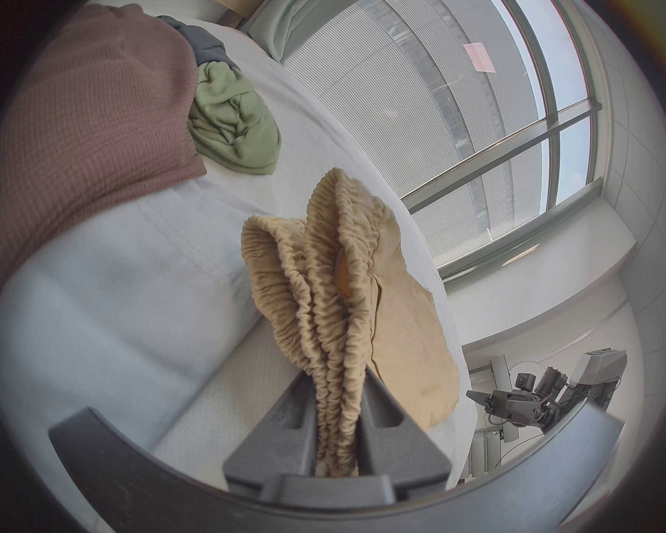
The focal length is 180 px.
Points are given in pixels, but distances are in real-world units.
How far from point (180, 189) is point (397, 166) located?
55.36 inches

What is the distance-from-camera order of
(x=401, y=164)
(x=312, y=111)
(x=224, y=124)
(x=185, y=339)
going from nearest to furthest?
1. (x=185, y=339)
2. (x=224, y=124)
3. (x=312, y=111)
4. (x=401, y=164)

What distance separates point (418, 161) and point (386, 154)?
254mm

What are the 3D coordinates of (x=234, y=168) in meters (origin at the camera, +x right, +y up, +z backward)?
(-0.079, 0.079, -0.123)

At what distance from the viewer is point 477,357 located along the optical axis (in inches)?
68.28

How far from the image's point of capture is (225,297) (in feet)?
0.258

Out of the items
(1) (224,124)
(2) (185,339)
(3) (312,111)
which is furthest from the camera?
(3) (312,111)

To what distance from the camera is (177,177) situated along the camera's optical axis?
68 millimetres

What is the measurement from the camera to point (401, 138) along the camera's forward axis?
1.003 meters

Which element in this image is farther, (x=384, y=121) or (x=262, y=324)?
(x=384, y=121)

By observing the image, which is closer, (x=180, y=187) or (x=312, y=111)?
(x=180, y=187)

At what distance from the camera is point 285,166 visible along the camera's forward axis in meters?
0.182

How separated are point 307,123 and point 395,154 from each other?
1.042m

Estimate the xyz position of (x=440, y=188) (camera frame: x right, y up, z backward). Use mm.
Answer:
(824, 596, -1185)

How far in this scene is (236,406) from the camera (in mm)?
67

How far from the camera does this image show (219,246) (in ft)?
0.272

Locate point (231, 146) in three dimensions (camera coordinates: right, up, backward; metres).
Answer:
(-0.079, 0.093, -0.112)

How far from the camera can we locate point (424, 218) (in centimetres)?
144.4

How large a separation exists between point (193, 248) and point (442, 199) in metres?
1.631

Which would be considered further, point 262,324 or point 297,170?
point 297,170

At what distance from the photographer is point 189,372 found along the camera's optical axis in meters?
0.055

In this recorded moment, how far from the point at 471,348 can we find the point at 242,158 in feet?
8.426

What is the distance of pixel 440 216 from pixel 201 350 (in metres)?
1.754
